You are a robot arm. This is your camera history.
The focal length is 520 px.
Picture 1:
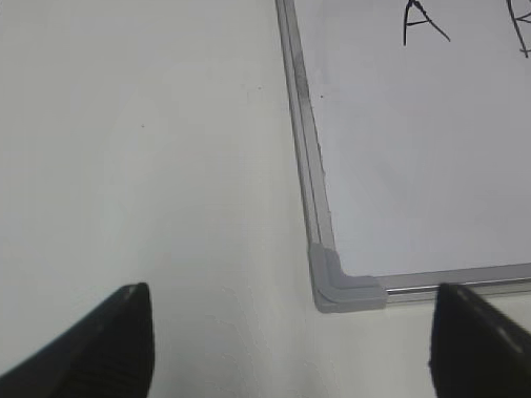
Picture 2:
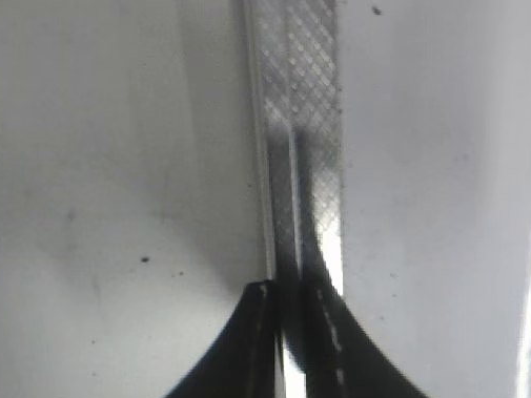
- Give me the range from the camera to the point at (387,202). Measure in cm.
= 12.1
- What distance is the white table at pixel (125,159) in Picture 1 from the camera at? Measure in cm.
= 46.2
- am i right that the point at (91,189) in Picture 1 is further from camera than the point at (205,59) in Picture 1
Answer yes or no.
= No.
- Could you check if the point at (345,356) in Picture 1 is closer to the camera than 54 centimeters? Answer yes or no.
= Yes.
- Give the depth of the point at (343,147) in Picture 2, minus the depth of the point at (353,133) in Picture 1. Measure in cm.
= -33.7
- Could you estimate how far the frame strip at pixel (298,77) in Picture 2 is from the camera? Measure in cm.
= 10.4
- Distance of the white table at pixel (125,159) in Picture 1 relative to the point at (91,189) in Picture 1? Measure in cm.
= 3.9
